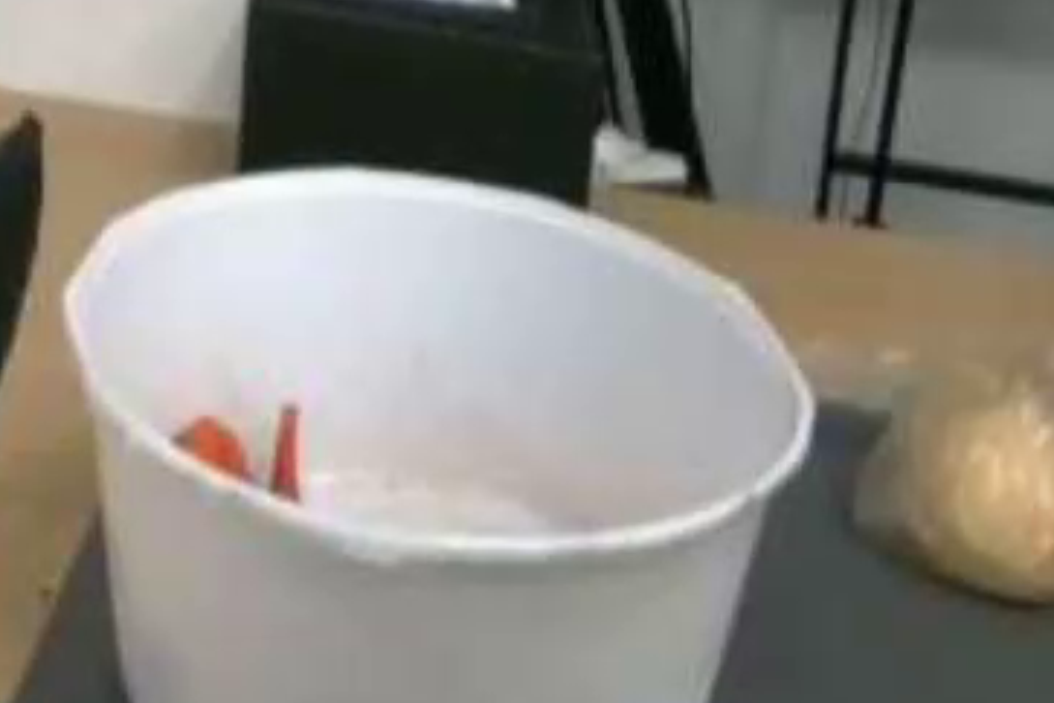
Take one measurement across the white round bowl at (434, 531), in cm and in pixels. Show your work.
Real size ~ 18.5 cm
Edge pixels: (88, 399), (725, 643)
Apparent size = sqrt((725 - 88)**2 + (643 - 399)**2) = 682 px
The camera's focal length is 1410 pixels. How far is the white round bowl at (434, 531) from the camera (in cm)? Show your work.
Distance = focal length * real size / apparent size = 1410 * 18.5 / 682 = 38.2 cm
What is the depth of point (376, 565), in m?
0.348
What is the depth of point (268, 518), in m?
0.351
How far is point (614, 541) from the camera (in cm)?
35.4
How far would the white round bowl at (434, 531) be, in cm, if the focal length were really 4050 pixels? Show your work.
Distance = focal length * real size / apparent size = 4050 * 18.5 / 682 = 109.9 cm
